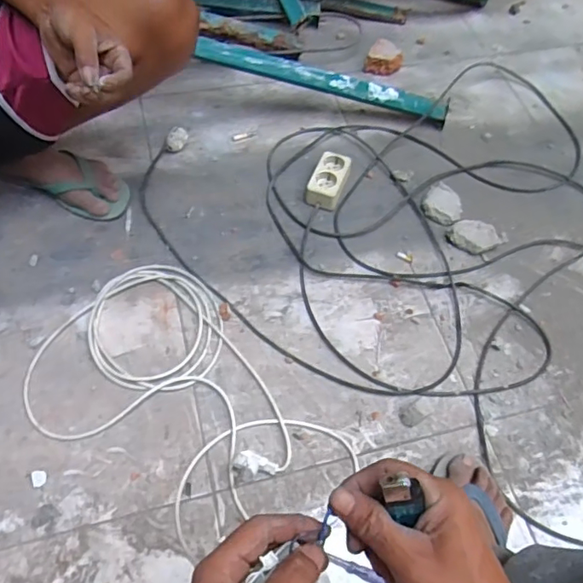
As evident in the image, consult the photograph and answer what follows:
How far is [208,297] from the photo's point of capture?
87.0 centimetres

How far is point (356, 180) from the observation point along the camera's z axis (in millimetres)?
1021

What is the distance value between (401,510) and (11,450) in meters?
0.603

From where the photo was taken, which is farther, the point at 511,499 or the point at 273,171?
the point at 273,171

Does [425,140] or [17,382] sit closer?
[17,382]

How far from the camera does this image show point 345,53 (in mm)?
1230

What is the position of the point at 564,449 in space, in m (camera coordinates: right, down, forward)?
(0.394, 0.228, 0.777)

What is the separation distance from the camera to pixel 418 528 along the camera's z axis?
0.321m

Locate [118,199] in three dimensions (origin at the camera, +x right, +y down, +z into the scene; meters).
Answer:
(-0.305, -0.161, 0.948)

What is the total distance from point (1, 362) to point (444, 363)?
667 mm

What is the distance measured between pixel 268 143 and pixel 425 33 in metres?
0.528

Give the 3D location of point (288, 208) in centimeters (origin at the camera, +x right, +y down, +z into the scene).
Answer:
(-0.5, -15.0, 97.4)

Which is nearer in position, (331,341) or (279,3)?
(331,341)

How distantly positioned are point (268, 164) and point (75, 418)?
1.859 ft

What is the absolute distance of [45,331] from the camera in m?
0.821

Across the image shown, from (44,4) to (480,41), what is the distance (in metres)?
1.044

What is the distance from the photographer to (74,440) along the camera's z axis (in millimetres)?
738

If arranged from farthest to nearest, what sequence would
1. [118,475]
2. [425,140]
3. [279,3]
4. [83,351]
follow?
[279,3]
[425,140]
[83,351]
[118,475]

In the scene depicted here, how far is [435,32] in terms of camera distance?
4.220 ft

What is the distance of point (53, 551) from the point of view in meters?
0.671

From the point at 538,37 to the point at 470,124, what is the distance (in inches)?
16.62

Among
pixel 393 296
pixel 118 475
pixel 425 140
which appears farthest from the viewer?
pixel 425 140

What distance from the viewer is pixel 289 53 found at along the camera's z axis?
1186 millimetres
